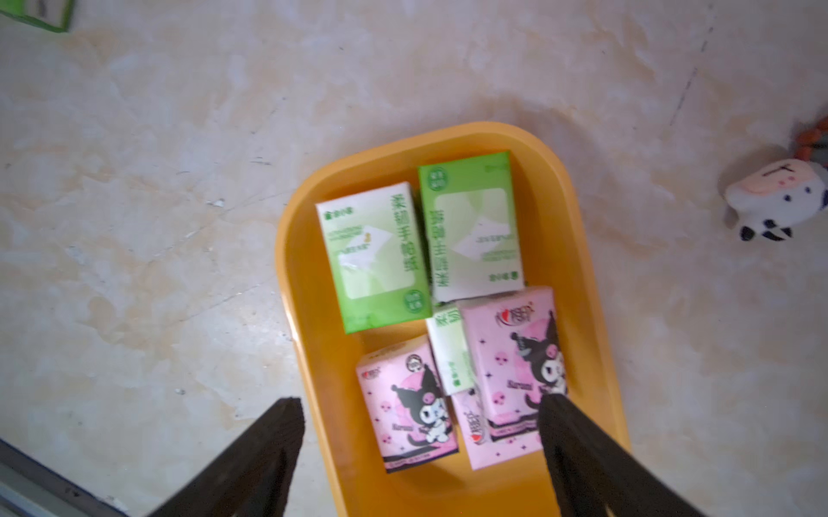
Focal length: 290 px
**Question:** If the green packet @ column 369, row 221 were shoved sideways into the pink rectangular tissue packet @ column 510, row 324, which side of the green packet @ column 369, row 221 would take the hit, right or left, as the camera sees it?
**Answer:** Right

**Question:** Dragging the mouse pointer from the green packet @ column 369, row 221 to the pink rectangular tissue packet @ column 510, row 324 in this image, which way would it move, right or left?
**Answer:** Right

